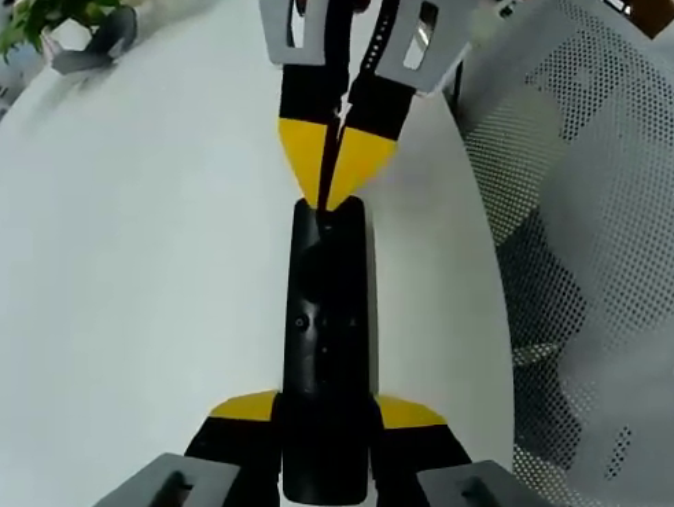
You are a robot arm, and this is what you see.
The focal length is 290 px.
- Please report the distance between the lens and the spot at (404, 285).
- 149 mm
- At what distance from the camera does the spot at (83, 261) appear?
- 153 mm
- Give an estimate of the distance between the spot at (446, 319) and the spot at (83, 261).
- 247 mm
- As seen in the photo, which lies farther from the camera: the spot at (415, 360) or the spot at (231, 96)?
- The spot at (231, 96)
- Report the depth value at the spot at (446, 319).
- 141 mm
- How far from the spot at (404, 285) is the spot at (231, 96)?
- 211 mm
